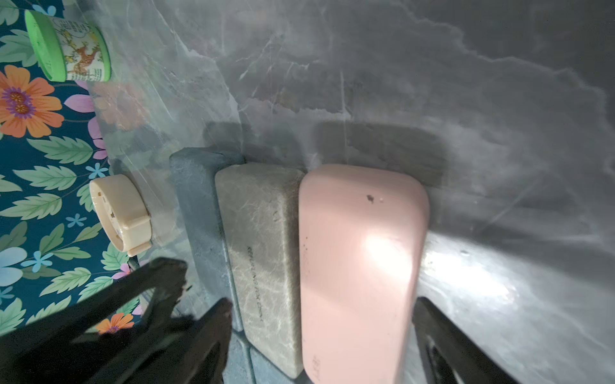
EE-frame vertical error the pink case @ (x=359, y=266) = Up 0.2 in
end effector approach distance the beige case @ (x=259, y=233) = 2.1 in
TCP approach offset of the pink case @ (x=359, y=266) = 0.8 in
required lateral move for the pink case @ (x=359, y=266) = Right
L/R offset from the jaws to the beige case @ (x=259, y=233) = Left 1.5 in
